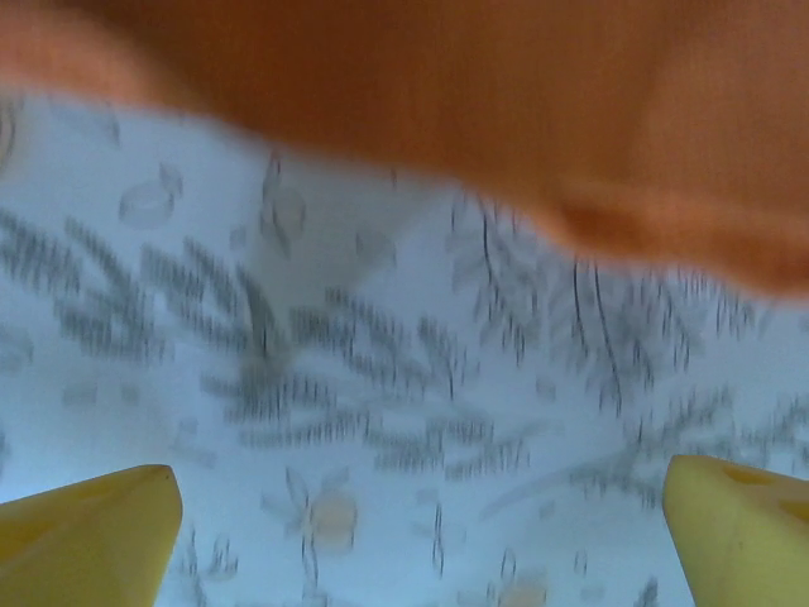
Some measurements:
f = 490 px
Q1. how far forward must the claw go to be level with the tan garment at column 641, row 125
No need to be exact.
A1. 0.02 metres

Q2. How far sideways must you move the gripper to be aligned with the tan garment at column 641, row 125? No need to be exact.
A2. 0.04 metres right

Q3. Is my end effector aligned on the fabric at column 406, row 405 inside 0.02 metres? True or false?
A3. true

